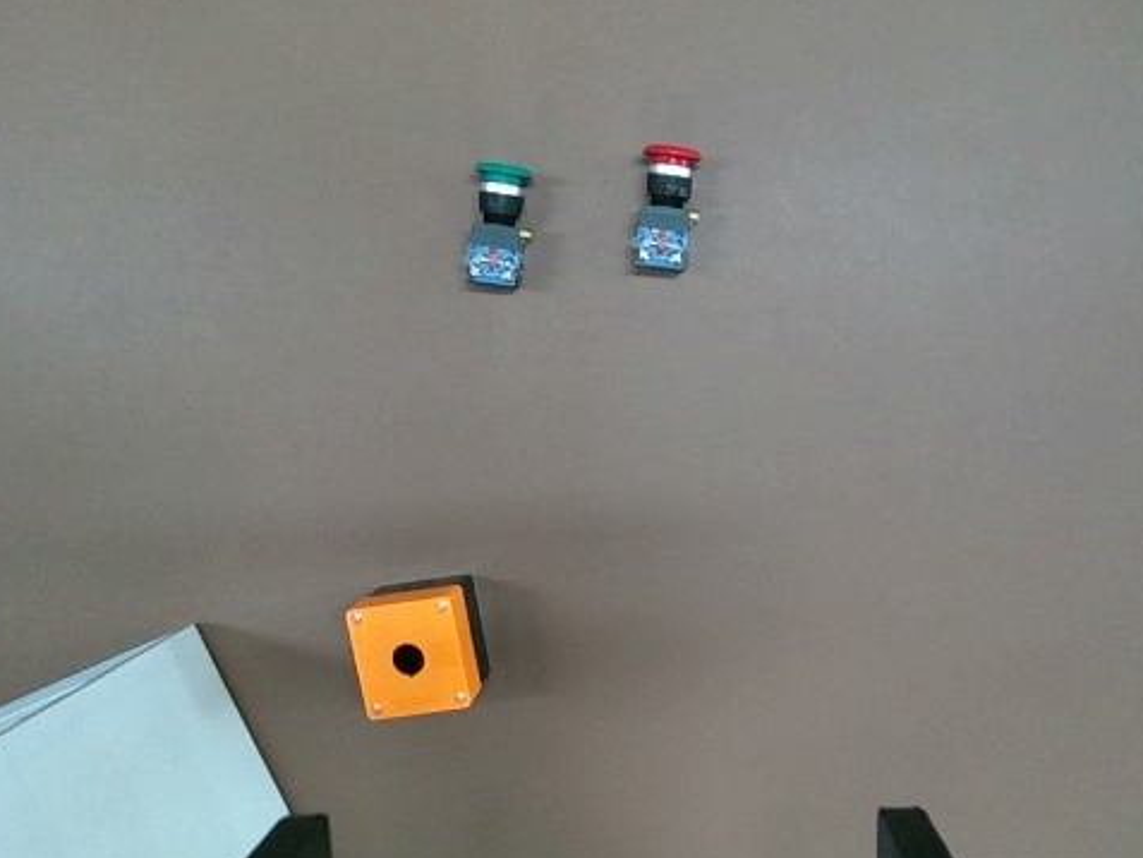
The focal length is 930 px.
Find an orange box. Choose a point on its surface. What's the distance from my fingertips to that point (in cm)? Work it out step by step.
Where the fingertips would meet: pixel (605, 827), depth ~ 16.4 cm
Orange box: pixel (418, 643), depth ~ 61.3 cm
Ahead = object depth - fingertip depth = 61.3 - 16.4 = 44.9 cm
Right of the fingertips ~ -15.4 cm
Down from the fingertips ~ 4.2 cm
Straight-line distance = sqrt(ahead**2 + right**2 + down**2) = sqrt(44.9**2 + (-15.4)**2 + 4.2**2) = 47.7 cm
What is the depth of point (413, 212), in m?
0.63
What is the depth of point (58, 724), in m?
0.51
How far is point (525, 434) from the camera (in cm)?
65.2
